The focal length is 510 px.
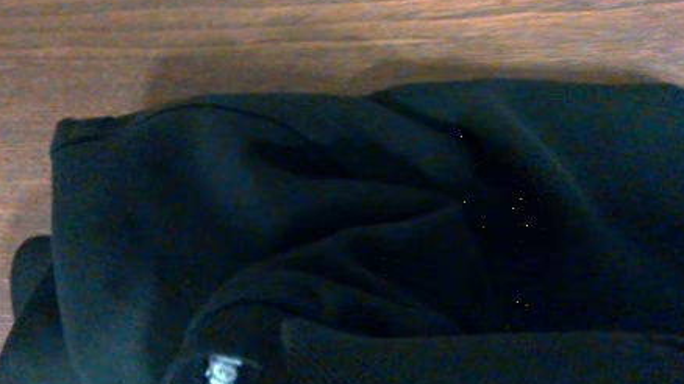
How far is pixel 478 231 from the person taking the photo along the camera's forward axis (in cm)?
15.4

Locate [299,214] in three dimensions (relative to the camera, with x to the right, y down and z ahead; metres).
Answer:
(-0.012, 0.006, 0.145)

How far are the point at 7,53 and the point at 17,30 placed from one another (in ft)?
0.033

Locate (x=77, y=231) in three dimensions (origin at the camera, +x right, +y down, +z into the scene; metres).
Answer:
(-0.079, 0.012, 0.147)

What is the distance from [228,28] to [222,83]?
0.019 metres

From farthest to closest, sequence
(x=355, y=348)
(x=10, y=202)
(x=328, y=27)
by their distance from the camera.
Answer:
1. (x=10, y=202)
2. (x=328, y=27)
3. (x=355, y=348)

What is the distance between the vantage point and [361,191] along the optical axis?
0.493 feet

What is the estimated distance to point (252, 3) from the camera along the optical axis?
0.169 meters

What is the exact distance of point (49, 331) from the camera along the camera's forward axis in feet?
0.564

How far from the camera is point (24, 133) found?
18.6 cm

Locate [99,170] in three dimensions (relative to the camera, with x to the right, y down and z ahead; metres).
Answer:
(-0.074, -0.006, 0.149)

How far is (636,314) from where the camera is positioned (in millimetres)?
149

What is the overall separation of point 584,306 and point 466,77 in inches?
3.02

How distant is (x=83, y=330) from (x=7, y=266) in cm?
7.2

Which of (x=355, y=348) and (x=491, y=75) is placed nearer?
(x=355, y=348)

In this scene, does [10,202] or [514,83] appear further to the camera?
[10,202]

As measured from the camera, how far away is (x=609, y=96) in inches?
5.90

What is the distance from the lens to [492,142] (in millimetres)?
152

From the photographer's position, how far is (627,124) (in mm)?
149

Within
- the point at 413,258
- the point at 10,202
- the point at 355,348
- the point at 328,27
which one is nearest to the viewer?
the point at 355,348
